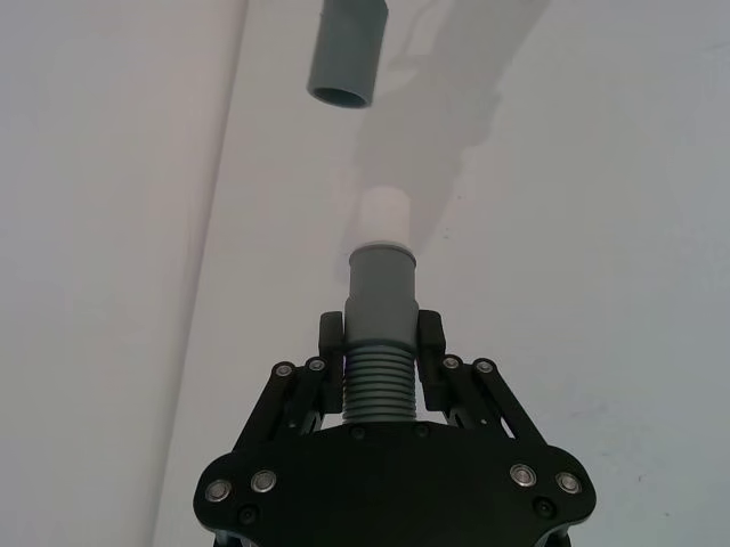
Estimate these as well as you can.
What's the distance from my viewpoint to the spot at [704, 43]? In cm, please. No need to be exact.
23

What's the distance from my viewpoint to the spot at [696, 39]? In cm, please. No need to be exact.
23

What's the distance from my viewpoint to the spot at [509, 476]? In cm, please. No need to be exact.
9

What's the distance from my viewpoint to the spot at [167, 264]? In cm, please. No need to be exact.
33

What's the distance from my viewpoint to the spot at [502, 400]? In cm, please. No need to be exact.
12

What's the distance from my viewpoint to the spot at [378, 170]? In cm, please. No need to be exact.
28

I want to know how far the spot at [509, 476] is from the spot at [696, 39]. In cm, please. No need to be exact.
26

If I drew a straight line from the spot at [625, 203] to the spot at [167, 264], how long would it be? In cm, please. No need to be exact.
30

